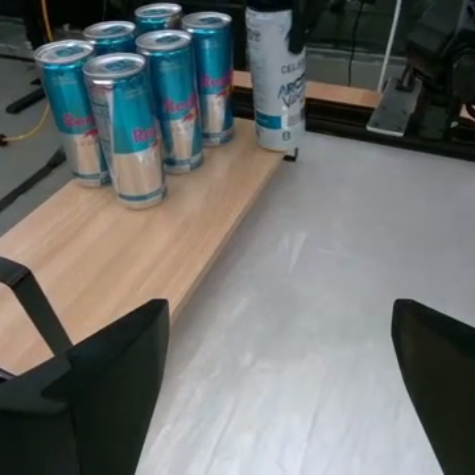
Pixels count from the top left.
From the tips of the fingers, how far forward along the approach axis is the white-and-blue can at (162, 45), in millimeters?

323 mm.

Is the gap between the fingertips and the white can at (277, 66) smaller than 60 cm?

Yes.

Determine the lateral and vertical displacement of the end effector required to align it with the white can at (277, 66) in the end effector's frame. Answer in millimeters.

27 mm right, 74 mm up.

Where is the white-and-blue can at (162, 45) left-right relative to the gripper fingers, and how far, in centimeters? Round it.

8 cm left.

